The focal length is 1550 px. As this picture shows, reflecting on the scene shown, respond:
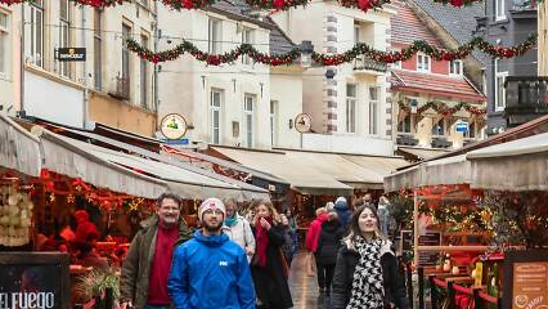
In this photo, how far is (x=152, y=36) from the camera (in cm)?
4254

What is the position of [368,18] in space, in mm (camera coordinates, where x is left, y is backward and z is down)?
(-4003, -65710, -5749)

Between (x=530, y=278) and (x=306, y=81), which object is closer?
(x=530, y=278)

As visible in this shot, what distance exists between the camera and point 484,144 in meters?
23.3

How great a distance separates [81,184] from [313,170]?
124ft

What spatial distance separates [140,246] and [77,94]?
19695mm

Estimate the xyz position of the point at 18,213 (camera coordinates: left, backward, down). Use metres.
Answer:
(1.91, -11.70, 0.44)

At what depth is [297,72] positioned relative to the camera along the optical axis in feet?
199

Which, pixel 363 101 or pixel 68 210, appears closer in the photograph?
pixel 68 210

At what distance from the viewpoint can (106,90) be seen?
3731 cm

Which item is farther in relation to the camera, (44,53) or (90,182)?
(44,53)

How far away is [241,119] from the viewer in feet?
181

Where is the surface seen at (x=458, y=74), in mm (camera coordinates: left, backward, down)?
(-9001, -75497, -3923)

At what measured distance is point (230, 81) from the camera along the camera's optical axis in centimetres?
5415

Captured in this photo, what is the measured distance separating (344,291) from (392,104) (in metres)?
55.9

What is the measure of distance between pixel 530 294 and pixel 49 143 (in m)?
4.37

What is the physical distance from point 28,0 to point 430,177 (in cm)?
1026

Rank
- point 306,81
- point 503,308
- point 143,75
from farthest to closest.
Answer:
point 306,81 > point 143,75 > point 503,308

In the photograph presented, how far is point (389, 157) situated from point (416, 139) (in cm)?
508

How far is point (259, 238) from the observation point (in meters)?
20.8

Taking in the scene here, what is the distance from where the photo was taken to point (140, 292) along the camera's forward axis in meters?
14.3

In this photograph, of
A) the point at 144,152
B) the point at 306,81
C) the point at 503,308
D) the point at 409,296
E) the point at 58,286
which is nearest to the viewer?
the point at 58,286

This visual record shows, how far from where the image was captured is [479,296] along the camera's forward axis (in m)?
15.4
